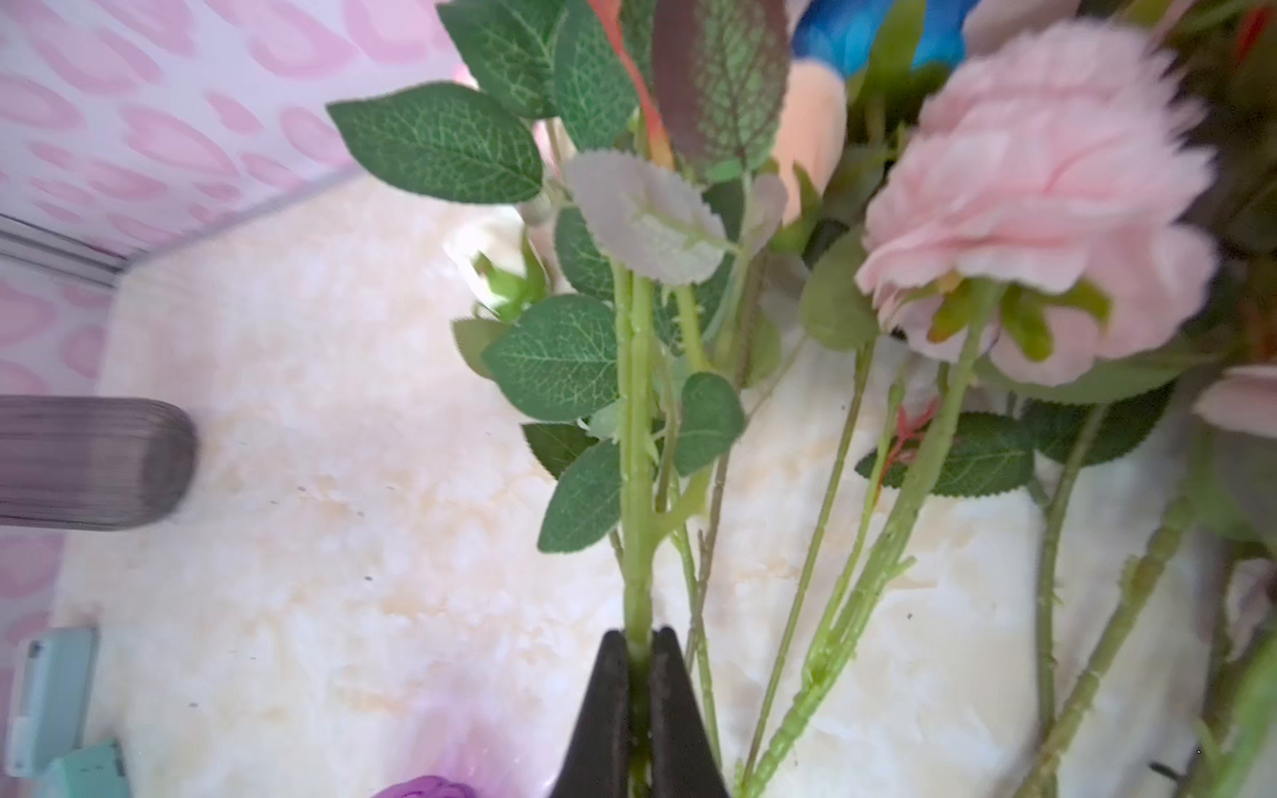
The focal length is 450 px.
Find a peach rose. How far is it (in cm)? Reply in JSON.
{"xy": [1044, 181], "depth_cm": 9.9}
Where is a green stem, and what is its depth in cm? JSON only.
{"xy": [1097, 411], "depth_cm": 14.9}
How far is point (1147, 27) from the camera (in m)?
0.138
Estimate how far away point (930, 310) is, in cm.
14.8
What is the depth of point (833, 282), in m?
0.163
